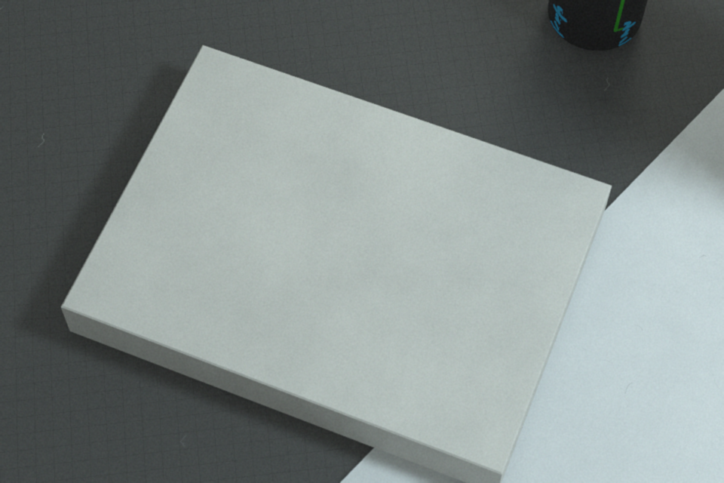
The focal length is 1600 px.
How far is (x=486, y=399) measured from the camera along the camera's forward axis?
2.491ft

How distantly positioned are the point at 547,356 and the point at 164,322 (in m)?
0.186

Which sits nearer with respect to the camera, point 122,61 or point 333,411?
point 333,411

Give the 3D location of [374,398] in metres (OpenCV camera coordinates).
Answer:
(0.006, 0.074, 0.759)

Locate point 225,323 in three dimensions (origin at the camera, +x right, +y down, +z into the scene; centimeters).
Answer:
(-6.6, 4.0, 77.7)

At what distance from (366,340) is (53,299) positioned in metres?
0.167

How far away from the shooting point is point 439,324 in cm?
77.7

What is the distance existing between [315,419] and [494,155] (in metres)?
0.165

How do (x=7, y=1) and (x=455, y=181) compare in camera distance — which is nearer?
(x=455, y=181)

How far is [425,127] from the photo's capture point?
2.718 ft

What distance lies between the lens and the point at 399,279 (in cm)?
78.8

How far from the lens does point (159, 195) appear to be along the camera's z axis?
0.810 m

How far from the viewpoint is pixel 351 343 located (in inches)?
30.41

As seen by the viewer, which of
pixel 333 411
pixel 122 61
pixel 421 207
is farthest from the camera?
pixel 122 61

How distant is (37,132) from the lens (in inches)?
34.01

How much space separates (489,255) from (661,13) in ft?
0.664

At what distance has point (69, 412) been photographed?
2.591ft
